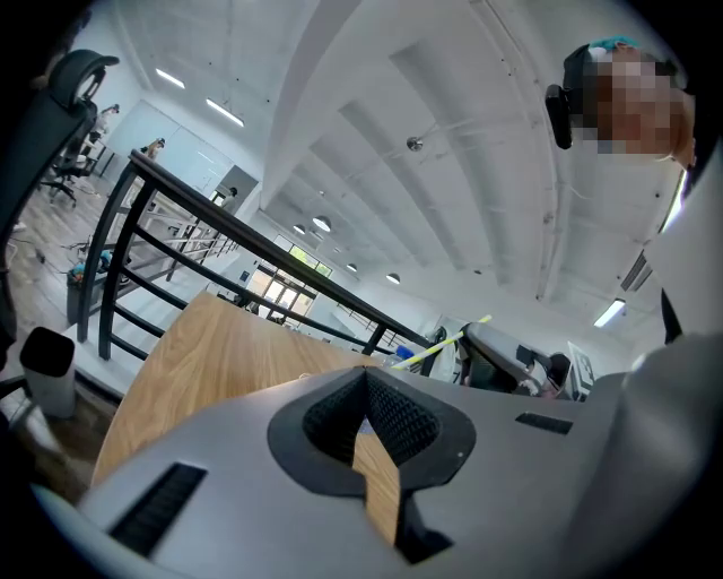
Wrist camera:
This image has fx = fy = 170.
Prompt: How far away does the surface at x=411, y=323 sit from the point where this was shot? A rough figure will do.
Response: 6.3 metres

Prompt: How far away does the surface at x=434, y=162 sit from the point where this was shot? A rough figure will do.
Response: 2.6 metres

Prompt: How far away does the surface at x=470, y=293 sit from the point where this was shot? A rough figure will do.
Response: 5.3 metres

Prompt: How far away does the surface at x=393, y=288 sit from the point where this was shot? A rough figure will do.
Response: 7.1 metres

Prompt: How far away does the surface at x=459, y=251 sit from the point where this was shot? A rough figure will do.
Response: 4.7 metres

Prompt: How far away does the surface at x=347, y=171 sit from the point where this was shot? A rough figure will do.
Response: 3.9 metres

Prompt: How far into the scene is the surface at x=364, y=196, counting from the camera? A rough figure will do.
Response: 4.5 metres

